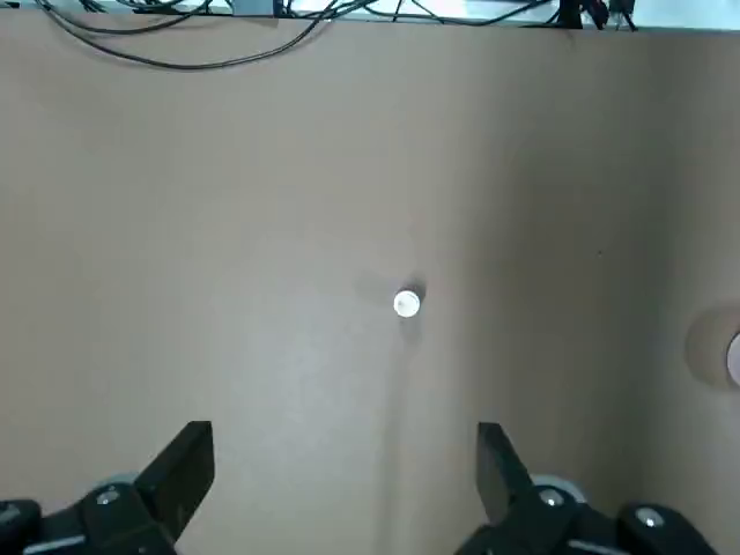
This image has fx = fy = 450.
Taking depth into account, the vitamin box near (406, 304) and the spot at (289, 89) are 34.1 cm apart.
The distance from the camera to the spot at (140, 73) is 63.2 cm.
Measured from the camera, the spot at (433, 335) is 62.6 cm away.
